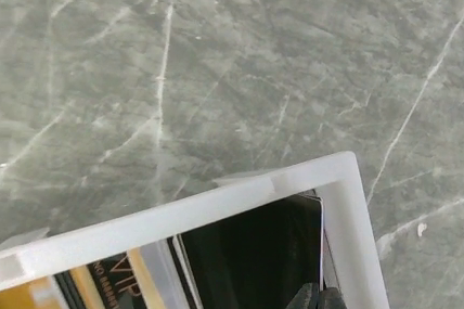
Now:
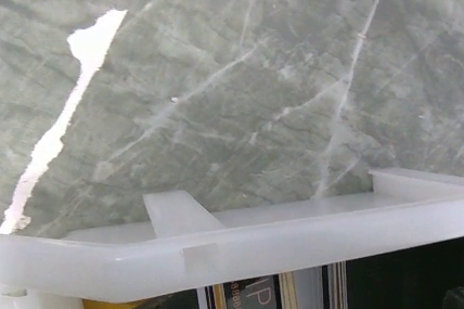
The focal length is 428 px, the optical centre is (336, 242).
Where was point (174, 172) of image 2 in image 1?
[19, 223]
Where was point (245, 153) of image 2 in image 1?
[80, 195]
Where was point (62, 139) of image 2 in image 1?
out of view
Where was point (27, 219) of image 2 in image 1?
out of view
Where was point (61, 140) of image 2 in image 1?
out of view
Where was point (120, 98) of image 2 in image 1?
out of view
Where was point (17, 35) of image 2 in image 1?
out of view
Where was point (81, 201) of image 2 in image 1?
out of view
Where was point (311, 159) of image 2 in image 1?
[143, 187]
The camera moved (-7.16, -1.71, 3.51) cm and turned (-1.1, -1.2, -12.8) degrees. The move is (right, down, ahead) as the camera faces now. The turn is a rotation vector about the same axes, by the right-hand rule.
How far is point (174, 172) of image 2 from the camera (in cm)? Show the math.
In image 1: (19, 223)
Lens distortion: too large to triangulate
Depth ≈ 15.2 cm
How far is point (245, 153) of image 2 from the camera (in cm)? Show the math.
In image 1: (80, 195)
Lens distortion: small
With the camera's turn undone = (80, 195) rotated by (1.1, 1.2, 12.8) degrees = (109, 133)
Parallax in x = 109 - 245 = -136 px
Pixels from centre = 109 - 336 = -227 px
Depth = (focal length · move right - pixels from centre · move ahead) / parallax = (428 · (-7.16) - (-227) · 3.51) / (-136) = (-3064.48 - (-796.77)) / (-136) = -2267.71 / (-136) = 16.7 cm
